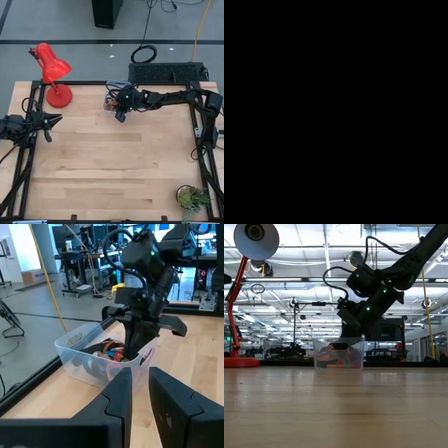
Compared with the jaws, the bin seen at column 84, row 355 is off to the left.
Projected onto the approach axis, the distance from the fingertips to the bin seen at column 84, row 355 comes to 233mm.
